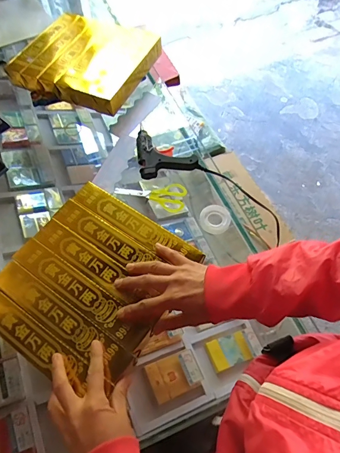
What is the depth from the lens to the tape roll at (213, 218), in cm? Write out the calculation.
Edge pixels: (199, 219), (231, 219)
Physical size across the line of sight ≈ 5.5 cm
Apparent size = 231 − 199 = 32 px
Focal length ≈ 350 px
Distance from the camera = focal length × physical size ÷ apparent size = 350 × 5.5 ÷ 32 = 60.2 cm
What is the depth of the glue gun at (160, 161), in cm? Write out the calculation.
Edge pixels: (137, 159), (198, 159)
Physical size across the line of sight ≈ 11.4 cm
Apparent size = 198 − 137 = 61 px
Distance from the camera = focal length × physical size ÷ apparent size = 350 × 11.4 ÷ 61 = 65.4 cm
